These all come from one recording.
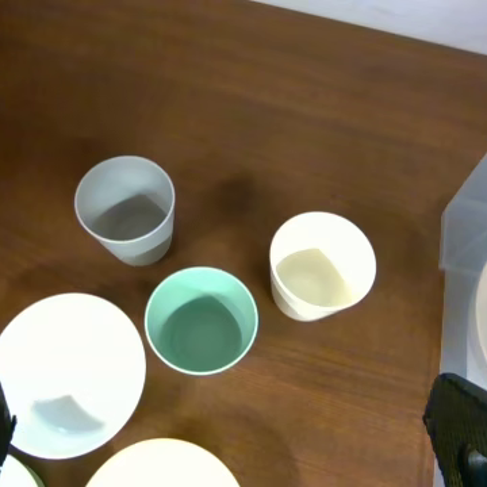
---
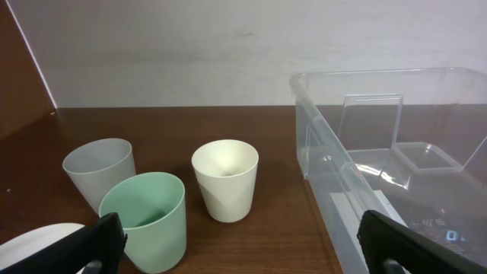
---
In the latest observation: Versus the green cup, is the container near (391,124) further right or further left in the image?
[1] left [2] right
2

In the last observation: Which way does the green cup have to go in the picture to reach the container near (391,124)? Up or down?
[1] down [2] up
2

